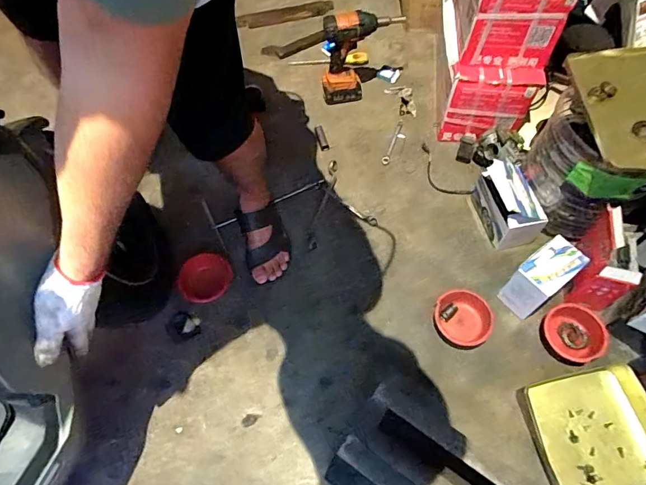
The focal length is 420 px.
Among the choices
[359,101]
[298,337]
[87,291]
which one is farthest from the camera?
[359,101]

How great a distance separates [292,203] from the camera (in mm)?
1086

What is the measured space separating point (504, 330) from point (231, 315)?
24.04 inches

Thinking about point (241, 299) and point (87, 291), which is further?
point (241, 299)

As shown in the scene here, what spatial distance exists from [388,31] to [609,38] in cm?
67.6

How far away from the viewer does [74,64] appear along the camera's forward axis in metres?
0.312

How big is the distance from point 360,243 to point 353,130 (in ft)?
1.217

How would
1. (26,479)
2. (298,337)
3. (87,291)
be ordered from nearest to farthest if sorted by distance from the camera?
(87,291), (26,479), (298,337)

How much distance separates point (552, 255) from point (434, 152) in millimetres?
458

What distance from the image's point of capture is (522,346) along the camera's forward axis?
0.892 m

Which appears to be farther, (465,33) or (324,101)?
(324,101)

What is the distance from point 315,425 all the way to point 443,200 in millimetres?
636

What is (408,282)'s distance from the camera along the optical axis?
0.986 metres

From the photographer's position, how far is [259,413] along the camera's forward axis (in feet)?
2.780

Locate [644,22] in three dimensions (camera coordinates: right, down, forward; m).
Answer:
(0.773, -0.529, 0.999)

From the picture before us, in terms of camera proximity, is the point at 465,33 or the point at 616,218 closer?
the point at 616,218

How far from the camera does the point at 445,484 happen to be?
77.7 cm

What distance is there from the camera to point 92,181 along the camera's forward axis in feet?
1.184

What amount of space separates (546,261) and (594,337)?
0.704 ft

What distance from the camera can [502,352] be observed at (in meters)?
0.890

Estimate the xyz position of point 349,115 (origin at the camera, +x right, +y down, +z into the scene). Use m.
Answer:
(0.080, -0.380, 1.247)

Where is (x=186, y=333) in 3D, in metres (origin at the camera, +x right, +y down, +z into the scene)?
(-0.306, 0.203, 0.935)

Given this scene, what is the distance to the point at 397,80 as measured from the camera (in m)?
1.313
